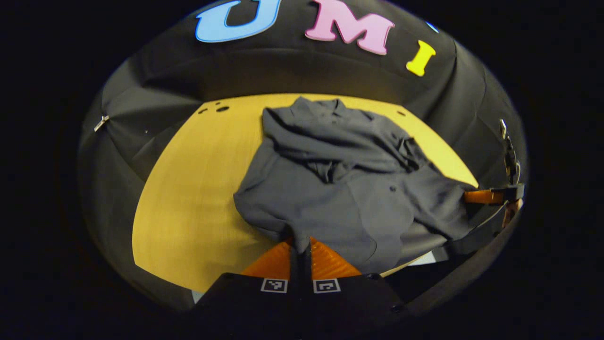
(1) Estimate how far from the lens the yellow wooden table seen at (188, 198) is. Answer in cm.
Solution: roughly 22.8 cm
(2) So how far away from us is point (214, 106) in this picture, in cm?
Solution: roughly 51.6 cm
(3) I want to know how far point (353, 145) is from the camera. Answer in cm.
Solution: roughly 29.4 cm
